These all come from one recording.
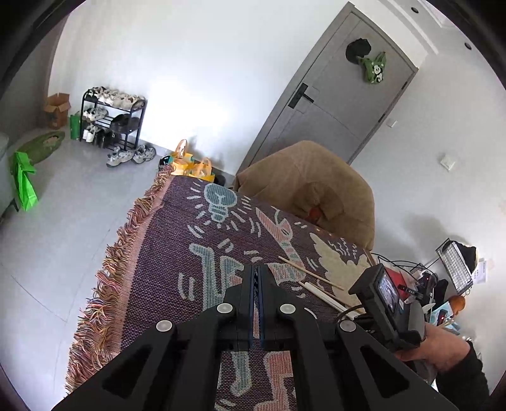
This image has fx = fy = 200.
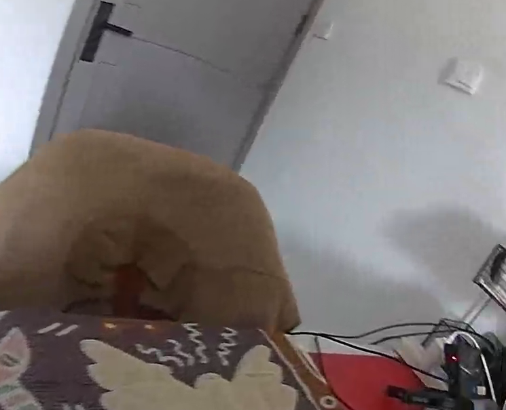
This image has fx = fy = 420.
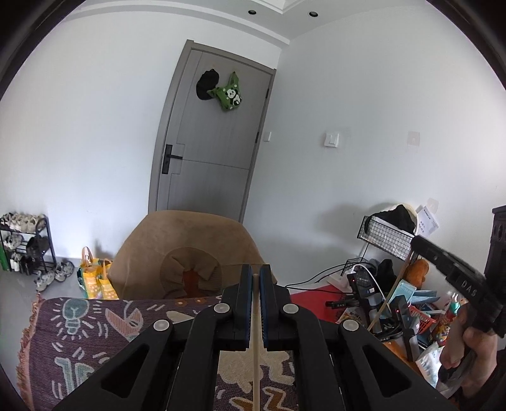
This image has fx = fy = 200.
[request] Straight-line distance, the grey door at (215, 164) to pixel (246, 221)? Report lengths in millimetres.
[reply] 583
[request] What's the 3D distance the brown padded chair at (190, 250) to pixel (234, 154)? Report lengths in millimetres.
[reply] 1185
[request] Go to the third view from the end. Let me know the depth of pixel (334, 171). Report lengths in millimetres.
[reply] 648
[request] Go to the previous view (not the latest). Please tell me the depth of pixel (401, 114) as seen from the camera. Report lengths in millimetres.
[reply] 1174
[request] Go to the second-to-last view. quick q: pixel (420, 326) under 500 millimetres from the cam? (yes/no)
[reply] no
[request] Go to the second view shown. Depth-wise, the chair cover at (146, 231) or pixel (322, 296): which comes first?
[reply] chair cover at (146, 231)
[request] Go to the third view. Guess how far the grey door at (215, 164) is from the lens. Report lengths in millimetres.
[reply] 1558
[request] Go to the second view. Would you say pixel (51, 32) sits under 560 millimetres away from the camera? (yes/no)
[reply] no
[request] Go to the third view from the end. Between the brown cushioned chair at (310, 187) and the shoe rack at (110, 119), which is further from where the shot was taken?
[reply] shoe rack
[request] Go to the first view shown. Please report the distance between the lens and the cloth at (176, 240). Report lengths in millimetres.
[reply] 293
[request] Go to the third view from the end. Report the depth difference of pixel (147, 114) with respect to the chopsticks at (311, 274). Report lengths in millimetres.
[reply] 927
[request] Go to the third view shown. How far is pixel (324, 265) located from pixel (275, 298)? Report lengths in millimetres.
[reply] 1009
